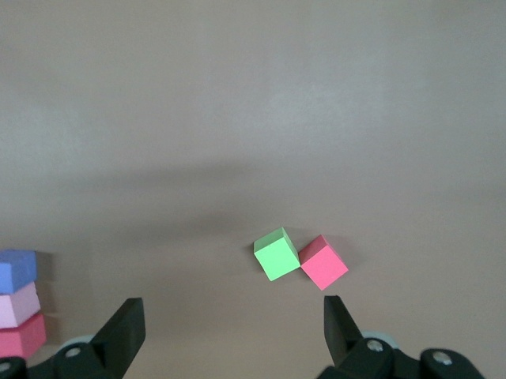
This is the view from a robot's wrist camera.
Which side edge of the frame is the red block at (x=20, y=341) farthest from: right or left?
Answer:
right
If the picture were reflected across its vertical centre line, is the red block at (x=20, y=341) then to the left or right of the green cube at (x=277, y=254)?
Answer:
right
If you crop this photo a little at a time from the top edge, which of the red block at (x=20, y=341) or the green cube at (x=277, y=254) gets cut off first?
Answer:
the green cube
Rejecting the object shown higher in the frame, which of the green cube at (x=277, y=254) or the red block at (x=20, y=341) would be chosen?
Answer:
the red block
